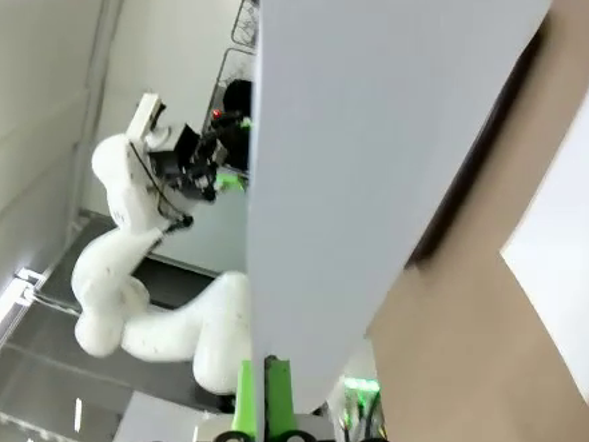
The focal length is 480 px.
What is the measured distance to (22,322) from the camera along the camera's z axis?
3.676 metres

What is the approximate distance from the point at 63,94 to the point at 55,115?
0.215 meters

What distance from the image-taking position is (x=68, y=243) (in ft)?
16.427

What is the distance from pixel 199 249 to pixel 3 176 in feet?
9.910

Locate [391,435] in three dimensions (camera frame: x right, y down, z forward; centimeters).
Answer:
(13.1, 27.9, 58.0)

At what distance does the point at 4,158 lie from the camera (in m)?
3.014

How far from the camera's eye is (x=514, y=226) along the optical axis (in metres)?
0.475

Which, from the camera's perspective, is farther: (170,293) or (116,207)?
(170,293)

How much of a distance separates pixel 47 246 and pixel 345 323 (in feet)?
16.257

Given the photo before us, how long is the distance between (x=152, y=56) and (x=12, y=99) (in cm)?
194.5

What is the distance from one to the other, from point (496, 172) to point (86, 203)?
527.3cm

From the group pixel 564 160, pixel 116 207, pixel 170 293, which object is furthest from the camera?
pixel 170 293

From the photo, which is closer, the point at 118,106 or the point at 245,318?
the point at 245,318

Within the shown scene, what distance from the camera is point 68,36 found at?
3451 mm

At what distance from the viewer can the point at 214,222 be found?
560.2 centimetres

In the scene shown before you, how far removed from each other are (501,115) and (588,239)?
25.7 cm

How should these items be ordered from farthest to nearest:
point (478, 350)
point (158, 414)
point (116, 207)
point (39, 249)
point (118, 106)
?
point (118, 106) → point (39, 249) → point (158, 414) → point (116, 207) → point (478, 350)

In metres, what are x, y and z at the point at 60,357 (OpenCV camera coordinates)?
(-1.947, 1.135, 3.595)

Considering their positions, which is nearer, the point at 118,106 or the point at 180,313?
the point at 180,313

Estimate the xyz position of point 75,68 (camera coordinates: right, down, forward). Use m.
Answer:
(-1.939, -1.388, 3.873)

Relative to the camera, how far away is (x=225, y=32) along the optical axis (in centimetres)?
443.4

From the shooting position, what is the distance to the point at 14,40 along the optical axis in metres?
2.623

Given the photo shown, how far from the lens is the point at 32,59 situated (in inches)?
117.28
